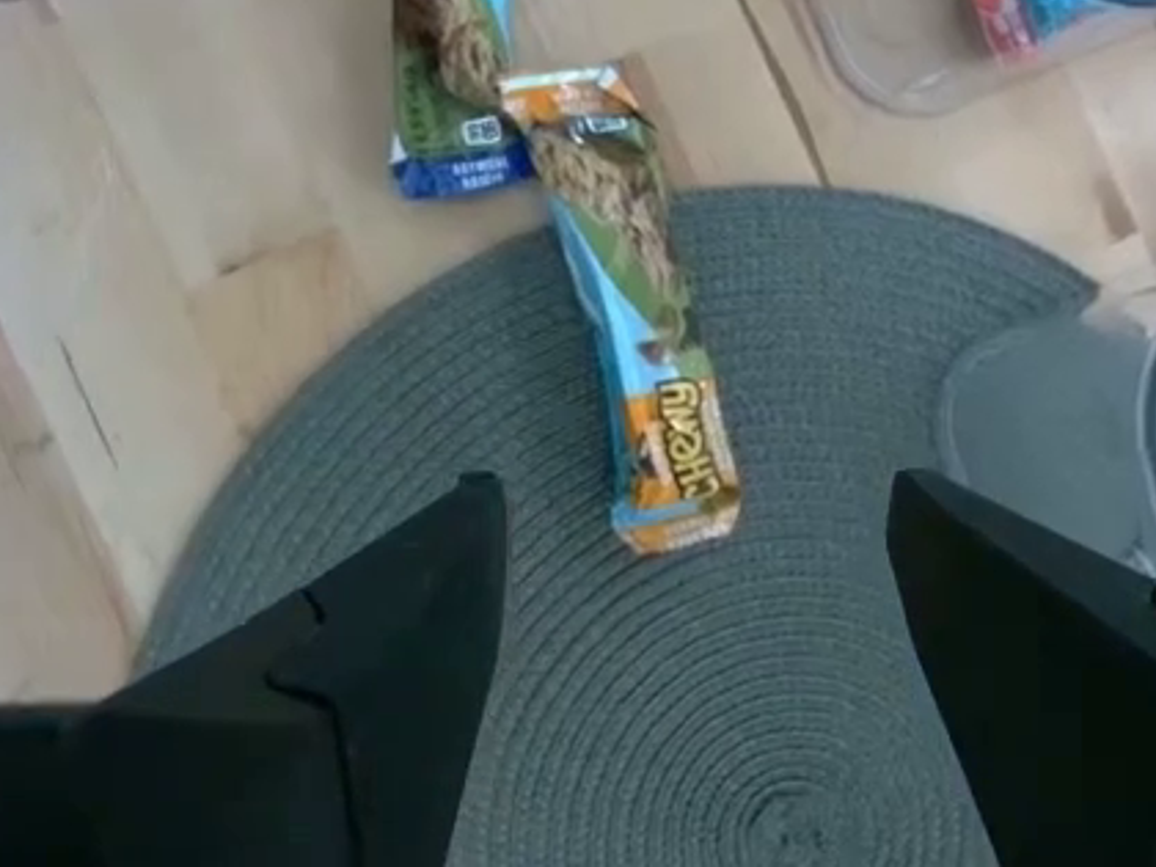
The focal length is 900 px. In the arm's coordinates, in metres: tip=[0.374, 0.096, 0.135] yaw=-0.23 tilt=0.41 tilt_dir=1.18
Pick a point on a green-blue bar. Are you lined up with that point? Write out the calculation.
Green-blue bar: pixel (452, 15)
Spot straight below the gripper: (644, 461)
Offset right in the picture ≈ -0.052 m
Offset up in the picture ≈ 0.116 m
Picture right, in the arm's axes = (cos(yaw), sin(yaw)) = (cos(-0.23), sin(-0.23)) = (0.974, -0.228)
Picture up, in the arm's axes = (-sin(yaw), cos(yaw)) = (0.228, 0.974)
Move = offset right × picture right + offset up × picture up = -0.052 × (0.974, -0.228) + 0.116 × (0.228, 0.974) = (-0.024, 0.125) m
New position = tip + move = (0.374, 0.096) + (-0.024, 0.125) = (0.350, 0.221) m
Distance to move = √((-0.024)² + 0.125²) = 0.127 m
Lined up (within 0.02 m)? 0.127 ≥ 0.02, so no
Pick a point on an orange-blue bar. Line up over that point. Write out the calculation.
Orange-blue bar: pixel (642, 386)
Spot straight below the gripper: (644, 461)
Offset right in the picture ≈ 0.000 m
Offset up in the picture ≈ 0.019 m
Picture right, in the arm's axes = (cos(yaw), sin(yaw)) = (cos(-0.23), sin(-0.23)) = (0.974, -0.228)
Picture up, in the arm's axes = (-sin(yaw), cos(yaw)) = (0.228, 0.974)
Move = offset right × picture right + offset up × picture up = 0.000 × (0.974, -0.228) + 0.019 × (0.228, 0.974) = (0.004, 0.019) m
New position = tip + move = (0.374, 0.096) + (0.004, 0.019) = (0.378, 0.115) m
Distance to move = √(0.004² + 0.019²) = 0.019 m
Lined up before moving (within 0.02 m)? 0.019 < 0.02, so yes
